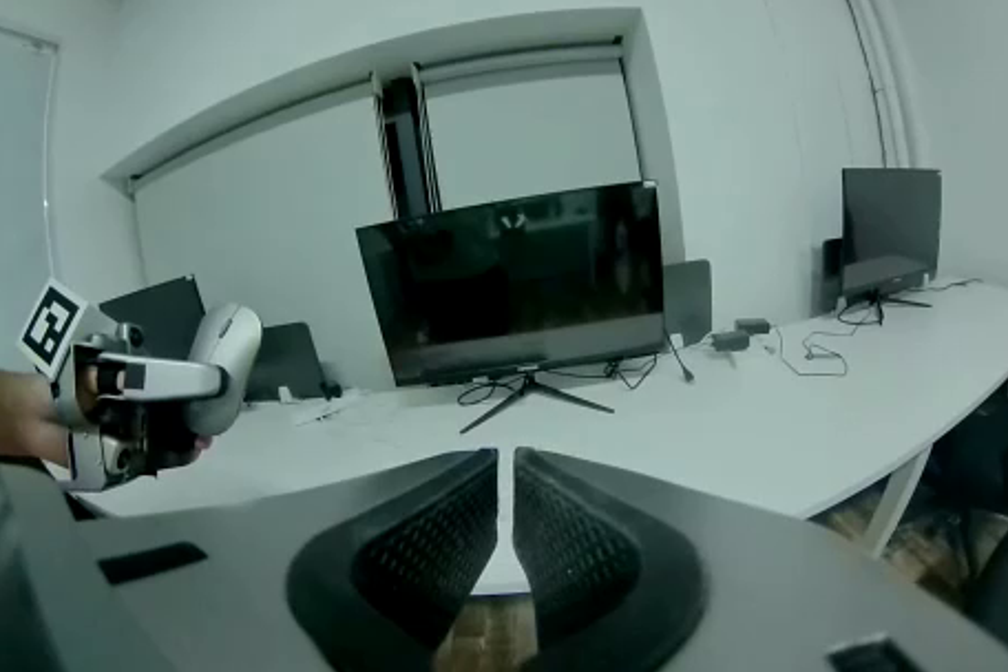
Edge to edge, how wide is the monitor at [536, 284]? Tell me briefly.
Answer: 13.9 in wide.
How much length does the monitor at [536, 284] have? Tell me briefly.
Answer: Estimated 23.8 in.
